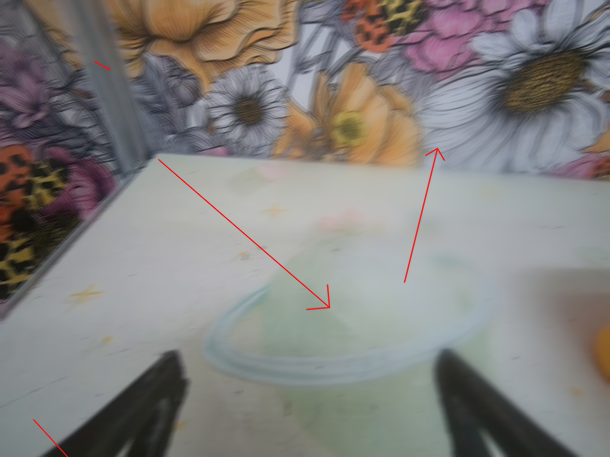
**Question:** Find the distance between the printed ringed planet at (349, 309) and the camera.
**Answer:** 0.234 meters

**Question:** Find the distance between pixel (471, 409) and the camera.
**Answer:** 0.078 meters

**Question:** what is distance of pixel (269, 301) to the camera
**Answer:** 0.236 meters

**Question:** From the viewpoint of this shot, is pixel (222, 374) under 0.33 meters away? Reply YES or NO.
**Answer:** YES

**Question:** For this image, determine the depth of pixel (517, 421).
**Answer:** 0.063 meters

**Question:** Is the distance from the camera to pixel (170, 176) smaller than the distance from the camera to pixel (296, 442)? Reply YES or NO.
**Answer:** NO

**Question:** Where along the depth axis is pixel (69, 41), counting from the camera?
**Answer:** 0.323 meters

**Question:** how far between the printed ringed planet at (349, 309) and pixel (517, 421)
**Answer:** 0.173 meters

